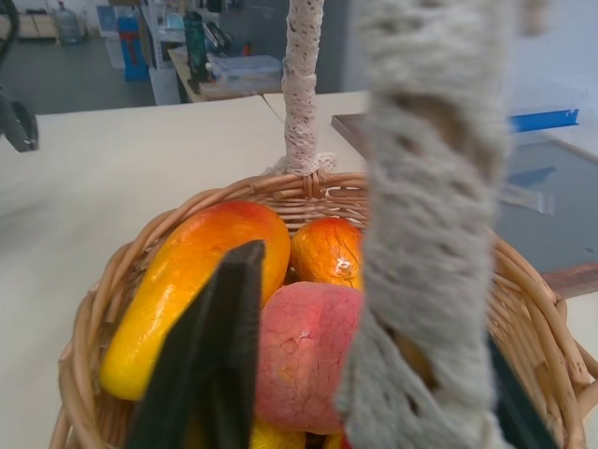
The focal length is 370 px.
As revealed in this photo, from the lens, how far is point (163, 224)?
18.9 cm

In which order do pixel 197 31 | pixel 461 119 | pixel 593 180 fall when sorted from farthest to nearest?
pixel 197 31, pixel 593 180, pixel 461 119

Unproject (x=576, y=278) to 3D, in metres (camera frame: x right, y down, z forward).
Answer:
(0.244, 0.047, 0.315)

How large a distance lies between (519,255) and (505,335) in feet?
0.145

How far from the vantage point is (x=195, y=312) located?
2.74 inches

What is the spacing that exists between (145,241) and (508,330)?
18.6 centimetres

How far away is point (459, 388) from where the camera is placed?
0.170 feet

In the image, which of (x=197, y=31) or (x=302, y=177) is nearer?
(x=302, y=177)

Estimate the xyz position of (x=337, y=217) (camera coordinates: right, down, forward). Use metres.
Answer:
(0.029, -0.004, 0.244)

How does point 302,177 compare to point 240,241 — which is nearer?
point 240,241

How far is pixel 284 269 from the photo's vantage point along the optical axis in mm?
186

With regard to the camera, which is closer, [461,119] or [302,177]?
[461,119]

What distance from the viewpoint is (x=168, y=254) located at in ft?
0.517

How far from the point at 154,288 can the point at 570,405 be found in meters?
0.163

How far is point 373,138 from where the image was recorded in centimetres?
5.8

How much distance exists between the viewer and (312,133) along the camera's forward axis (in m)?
0.213

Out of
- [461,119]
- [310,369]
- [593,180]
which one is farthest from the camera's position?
[593,180]

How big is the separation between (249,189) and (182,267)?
0.270 ft

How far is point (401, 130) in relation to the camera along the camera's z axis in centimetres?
5.4

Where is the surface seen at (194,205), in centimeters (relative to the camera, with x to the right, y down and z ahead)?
(-5.4, -1.0, 20.2)

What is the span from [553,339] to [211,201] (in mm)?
178

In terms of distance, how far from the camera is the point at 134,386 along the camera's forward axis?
0.420 feet

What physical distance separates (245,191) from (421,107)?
175 mm
